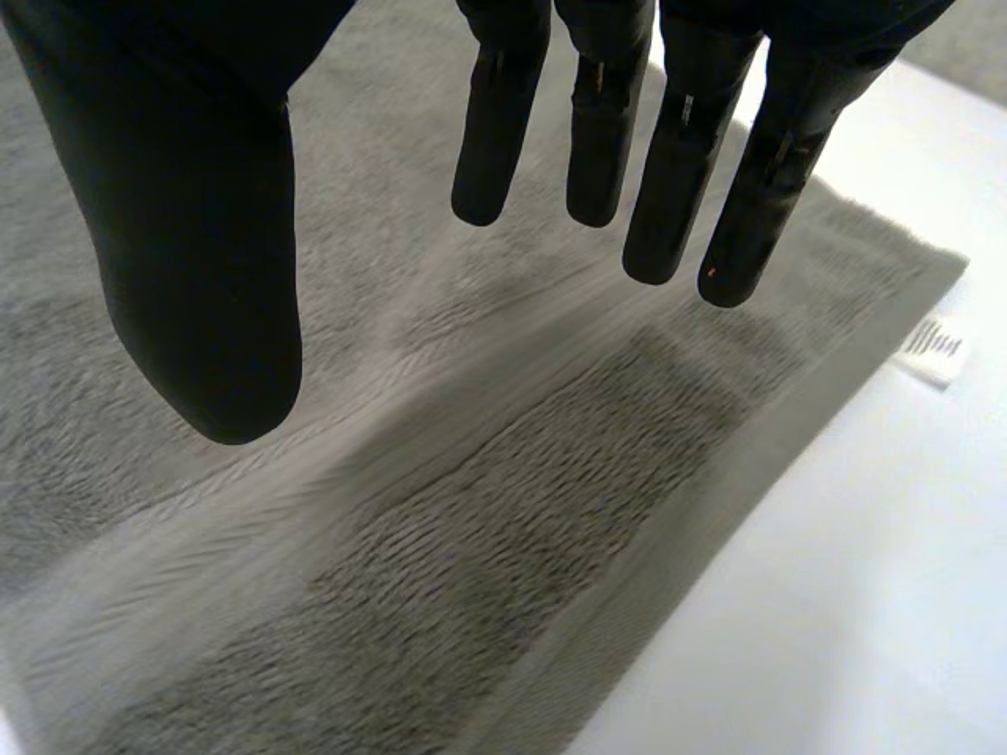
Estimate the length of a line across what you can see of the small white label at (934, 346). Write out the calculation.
Physical size ≈ 2.5 cm
Edges: (913, 330), (961, 367)
Size in the image = sqrt((961 - 913)^2 + (367 - 330)^2) = 61 px
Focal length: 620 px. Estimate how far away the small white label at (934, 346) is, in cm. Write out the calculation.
Distance = focal length * physical size / size in the image = 620 * 2.5 / 61 = 25.4 cm
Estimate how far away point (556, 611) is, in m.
0.174
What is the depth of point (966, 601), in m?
0.196
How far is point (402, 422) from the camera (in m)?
0.203
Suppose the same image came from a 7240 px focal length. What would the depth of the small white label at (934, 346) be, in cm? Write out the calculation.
Distance = focal length * physical size / size in the image = 7240 * 2.5 / 61 = 296.7 cm
